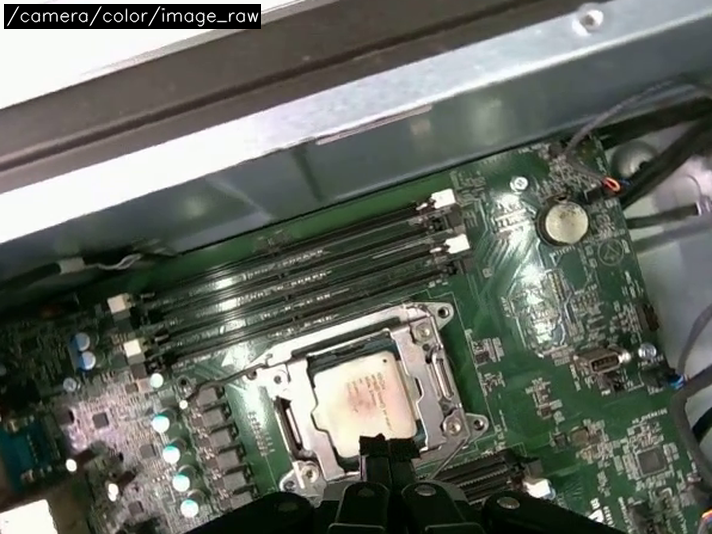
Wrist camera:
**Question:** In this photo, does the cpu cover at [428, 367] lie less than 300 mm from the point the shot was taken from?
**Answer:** yes

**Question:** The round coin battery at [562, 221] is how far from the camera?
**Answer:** 216 mm

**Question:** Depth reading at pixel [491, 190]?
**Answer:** 222 mm

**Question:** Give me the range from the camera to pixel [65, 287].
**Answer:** 207 mm

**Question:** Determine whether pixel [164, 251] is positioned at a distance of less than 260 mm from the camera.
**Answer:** yes

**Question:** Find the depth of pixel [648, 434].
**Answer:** 223 mm

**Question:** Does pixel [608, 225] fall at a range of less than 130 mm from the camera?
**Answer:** no

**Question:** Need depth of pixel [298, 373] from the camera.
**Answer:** 213 mm

